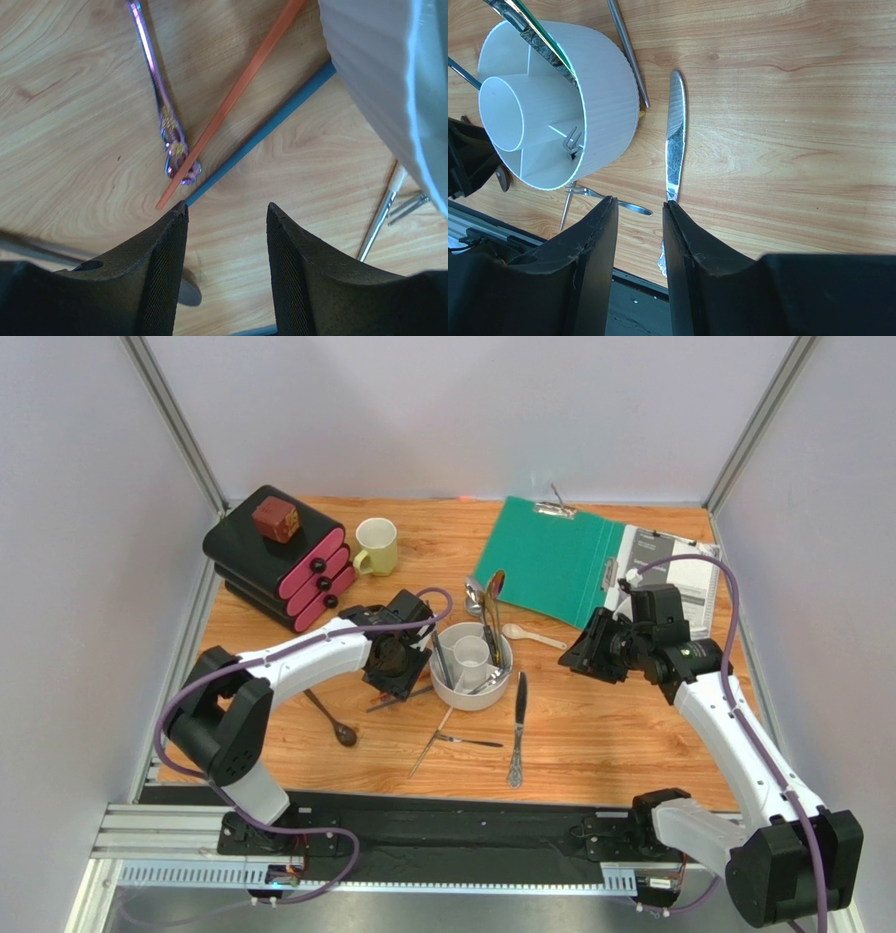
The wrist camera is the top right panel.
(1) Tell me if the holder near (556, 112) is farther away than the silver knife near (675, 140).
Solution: Nope.
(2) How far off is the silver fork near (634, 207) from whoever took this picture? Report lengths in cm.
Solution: 35.3 cm.
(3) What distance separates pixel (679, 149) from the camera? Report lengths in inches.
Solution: 11.7 in.
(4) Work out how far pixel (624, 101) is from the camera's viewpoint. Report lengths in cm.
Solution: 25.6 cm.
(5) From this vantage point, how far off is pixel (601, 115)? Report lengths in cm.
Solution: 23.4 cm.
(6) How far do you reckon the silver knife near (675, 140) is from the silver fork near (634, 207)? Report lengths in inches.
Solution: 4.1 in.
